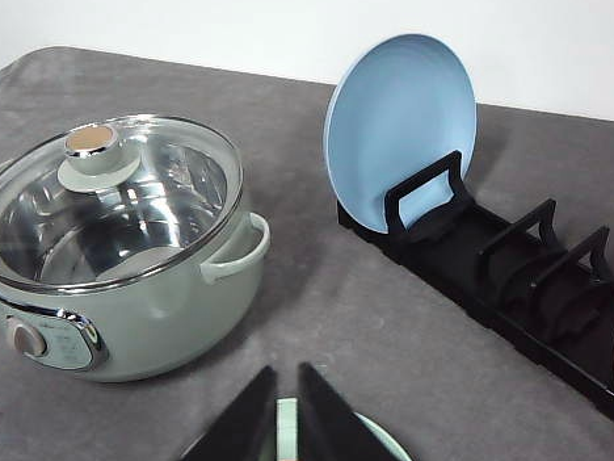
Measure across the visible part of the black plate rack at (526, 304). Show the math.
Physical span ~ 12.1 cm
Opposite edges: (514, 344), (596, 230)
Apparent span = sqrt((596 - 514)**2 + (344 - 230)**2) = 140 px
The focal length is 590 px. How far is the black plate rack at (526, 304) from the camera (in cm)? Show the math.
Depth = focal length * physical span / apparent span = 590 * 12.1 / 140 = 51.0 cm
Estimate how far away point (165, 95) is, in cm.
92.9
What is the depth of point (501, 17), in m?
0.75
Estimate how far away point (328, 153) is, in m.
0.56
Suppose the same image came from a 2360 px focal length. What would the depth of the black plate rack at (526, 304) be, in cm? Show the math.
Depth = focal length * physical span / apparent span = 2360 * 12.1 / 140 = 204.0 cm
